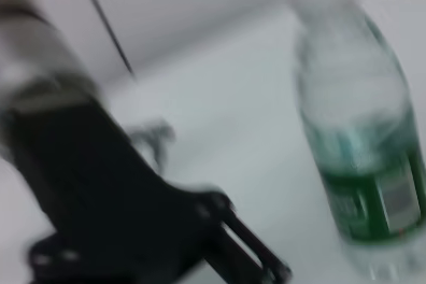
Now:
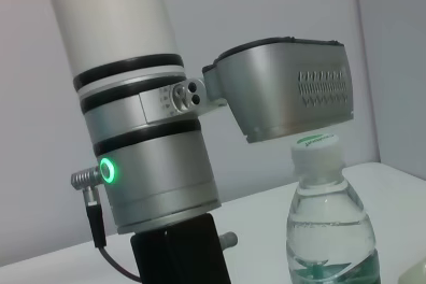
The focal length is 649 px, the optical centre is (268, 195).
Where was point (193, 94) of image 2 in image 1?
moved
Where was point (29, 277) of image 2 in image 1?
hidden
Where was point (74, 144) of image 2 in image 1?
out of view
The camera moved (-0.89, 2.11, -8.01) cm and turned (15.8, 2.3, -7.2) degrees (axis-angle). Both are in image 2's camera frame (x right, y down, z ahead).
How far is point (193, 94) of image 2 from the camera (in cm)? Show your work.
In image 1: it moved, so can't triangulate
Depth ≈ 30.1 cm
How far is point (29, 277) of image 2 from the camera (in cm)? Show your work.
In image 1: hidden, so can't triangulate
Depth ≈ 73.7 cm
